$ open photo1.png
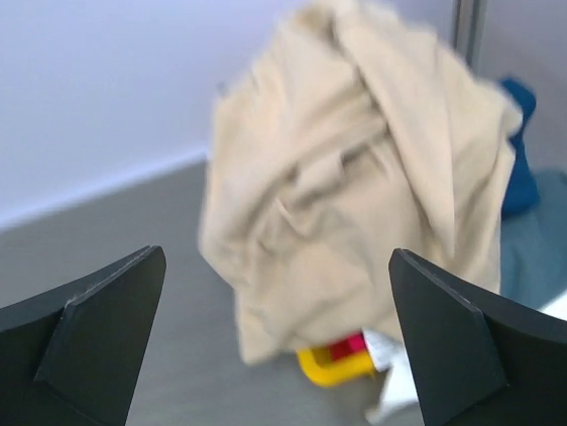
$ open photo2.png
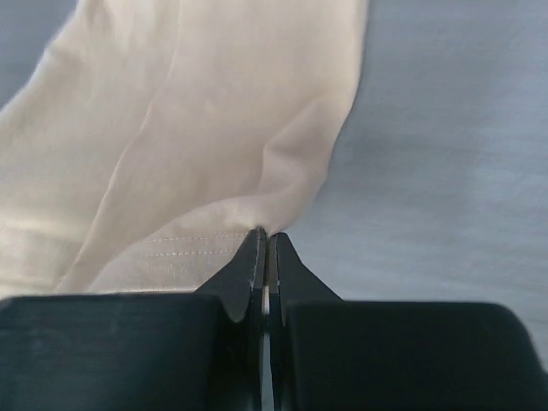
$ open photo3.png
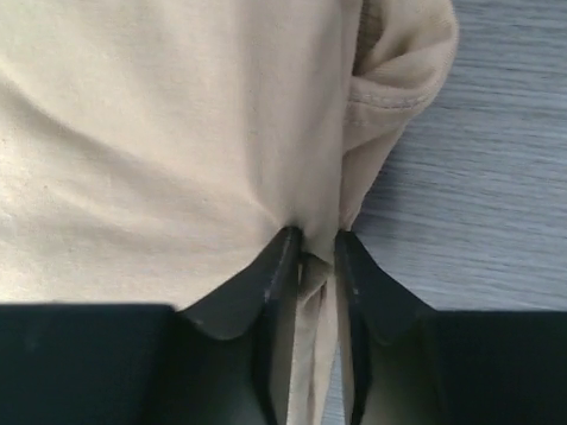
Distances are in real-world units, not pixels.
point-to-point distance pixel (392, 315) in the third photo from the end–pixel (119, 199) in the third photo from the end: 45.9 cm.
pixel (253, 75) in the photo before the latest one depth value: 23.5 cm.
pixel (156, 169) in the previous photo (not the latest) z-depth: 25.7 cm.
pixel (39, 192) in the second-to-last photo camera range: 28.4 cm.
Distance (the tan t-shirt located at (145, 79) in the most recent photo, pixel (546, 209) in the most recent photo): 12.4 cm.
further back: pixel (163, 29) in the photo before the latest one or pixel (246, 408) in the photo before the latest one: Pixel (163, 29) in the photo before the latest one.
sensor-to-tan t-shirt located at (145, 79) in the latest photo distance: 13.4 cm.
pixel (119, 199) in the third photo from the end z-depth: 59.0 cm.
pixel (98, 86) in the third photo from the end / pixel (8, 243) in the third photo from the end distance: 30.1 cm.
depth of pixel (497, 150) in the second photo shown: 20.8 cm.
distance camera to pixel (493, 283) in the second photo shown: 22.7 cm.
